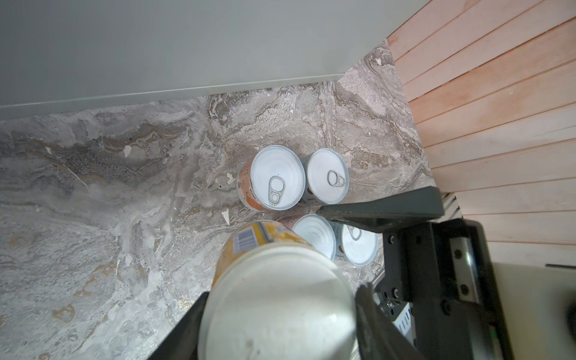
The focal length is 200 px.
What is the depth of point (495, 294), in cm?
11.8
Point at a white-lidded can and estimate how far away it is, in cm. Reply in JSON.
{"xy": [271, 179], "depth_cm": 24.2}
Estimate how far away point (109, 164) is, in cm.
21.8
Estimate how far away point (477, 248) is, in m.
0.128
